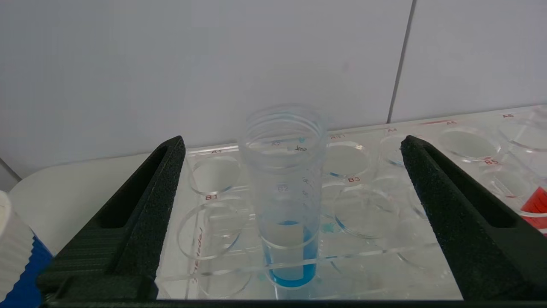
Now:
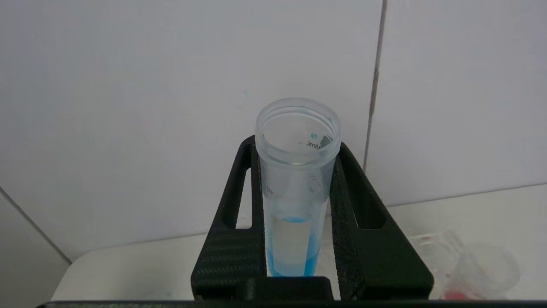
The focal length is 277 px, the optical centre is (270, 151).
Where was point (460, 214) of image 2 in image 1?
[516, 125]
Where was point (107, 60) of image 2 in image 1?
out of view
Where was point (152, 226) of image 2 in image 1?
[118, 135]
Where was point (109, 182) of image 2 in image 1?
[49, 57]
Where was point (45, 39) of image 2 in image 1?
out of view
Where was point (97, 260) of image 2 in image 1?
[49, 179]
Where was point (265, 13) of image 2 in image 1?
out of view
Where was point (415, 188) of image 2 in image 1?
[460, 89]
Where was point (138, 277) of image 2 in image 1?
[98, 196]
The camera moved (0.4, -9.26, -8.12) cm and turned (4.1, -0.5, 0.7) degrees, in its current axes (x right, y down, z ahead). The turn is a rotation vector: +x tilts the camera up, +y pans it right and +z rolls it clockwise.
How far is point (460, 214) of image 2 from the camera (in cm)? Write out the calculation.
Match in image 1: (516, 125)
Lens distortion: small
Corrected for the turn = (516, 125) rotated by (-4.1, 0.5, -0.7) degrees = (519, 142)
Disparity in y = 142 - 214 = -72 px
Pixels from centre = 142 - 151 = -9 px
Depth = (focal length * move down - pixels from centre * move ahead) / disparity = (277 * (-9.26) - (-9) * (-8.12)) / (-72) = (-2565.02 - 73.08) / (-72) = -2638.1 / (-72) = 36.6 cm
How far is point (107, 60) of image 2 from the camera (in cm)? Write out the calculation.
Match in image 1: out of view, so can't triangulate
Depth ~ 23.3 cm
